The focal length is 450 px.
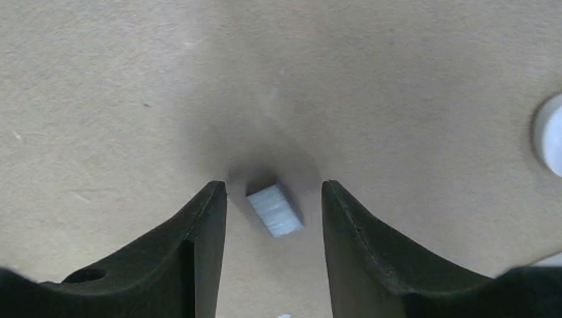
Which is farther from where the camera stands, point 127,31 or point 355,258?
point 127,31

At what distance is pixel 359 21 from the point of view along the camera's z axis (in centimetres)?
12.9

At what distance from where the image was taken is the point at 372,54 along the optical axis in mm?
134

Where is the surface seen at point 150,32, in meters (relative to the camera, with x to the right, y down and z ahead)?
(-0.038, -0.037, 0.131)

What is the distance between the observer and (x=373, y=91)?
140 mm

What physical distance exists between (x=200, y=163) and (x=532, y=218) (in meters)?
0.122

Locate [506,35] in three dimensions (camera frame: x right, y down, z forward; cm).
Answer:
(6.6, -3.6, 13.1)

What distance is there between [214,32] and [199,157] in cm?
4.4

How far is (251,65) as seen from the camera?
13.6 centimetres

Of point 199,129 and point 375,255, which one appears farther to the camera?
point 199,129

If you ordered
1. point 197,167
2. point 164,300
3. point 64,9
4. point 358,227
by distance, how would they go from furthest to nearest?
point 197,167 > point 64,9 > point 358,227 > point 164,300

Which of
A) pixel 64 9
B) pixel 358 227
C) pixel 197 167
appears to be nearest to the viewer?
pixel 358 227

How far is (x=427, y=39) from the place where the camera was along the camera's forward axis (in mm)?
132

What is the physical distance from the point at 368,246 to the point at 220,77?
74 millimetres

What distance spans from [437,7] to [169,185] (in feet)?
0.343

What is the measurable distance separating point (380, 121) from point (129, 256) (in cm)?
9.1

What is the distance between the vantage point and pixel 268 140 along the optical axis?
15.0 centimetres

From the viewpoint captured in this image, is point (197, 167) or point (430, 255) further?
point (197, 167)

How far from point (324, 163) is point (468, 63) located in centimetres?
5.5

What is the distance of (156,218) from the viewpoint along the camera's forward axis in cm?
16.7

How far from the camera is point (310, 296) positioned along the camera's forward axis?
18.7cm

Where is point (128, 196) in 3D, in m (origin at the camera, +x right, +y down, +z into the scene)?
(-0.055, 0.013, 0.162)

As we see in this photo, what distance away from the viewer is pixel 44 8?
128 millimetres
